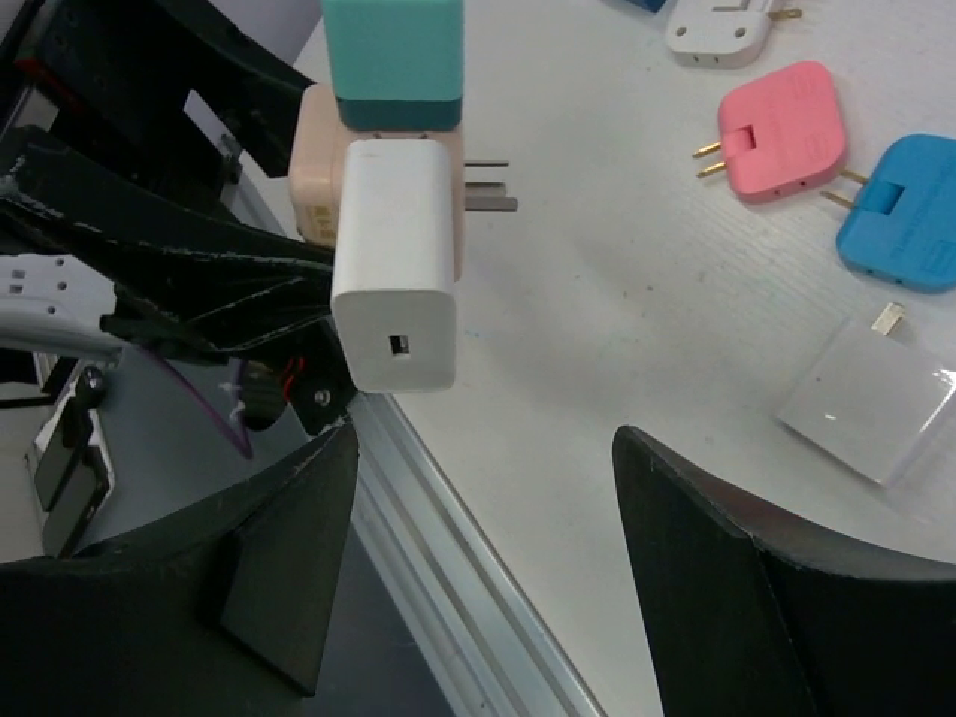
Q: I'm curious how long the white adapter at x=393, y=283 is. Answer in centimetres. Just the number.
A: 7.2
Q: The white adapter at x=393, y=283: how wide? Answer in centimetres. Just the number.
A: 3.0
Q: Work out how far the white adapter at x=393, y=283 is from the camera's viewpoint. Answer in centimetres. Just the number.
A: 14.8
